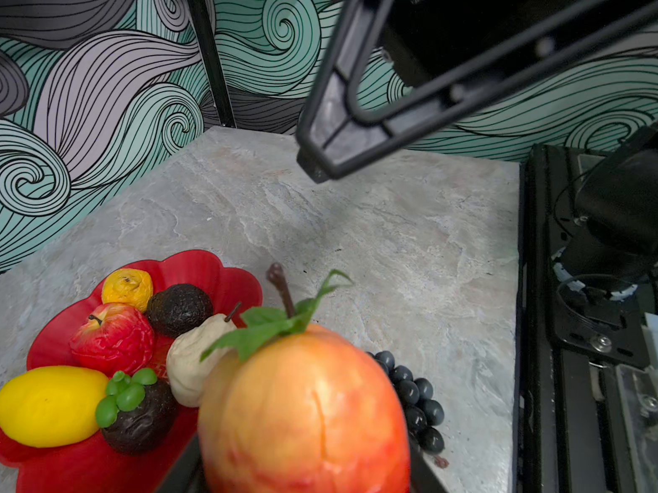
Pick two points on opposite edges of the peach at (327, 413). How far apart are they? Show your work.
Real size ≈ 4.6 cm
Edge pixels: (200, 413), (403, 413)
Size in the image = 403 - 200 = 203 px
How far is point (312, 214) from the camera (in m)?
0.469
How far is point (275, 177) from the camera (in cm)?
56.1
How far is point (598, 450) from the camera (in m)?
0.225
